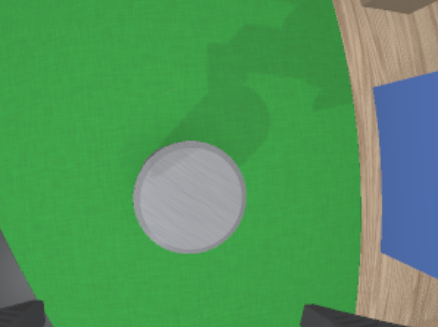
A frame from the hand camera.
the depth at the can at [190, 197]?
0.178 meters
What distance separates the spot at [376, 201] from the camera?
1.260 meters
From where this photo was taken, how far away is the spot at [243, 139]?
0.310 meters
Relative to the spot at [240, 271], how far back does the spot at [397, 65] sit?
0.954 meters
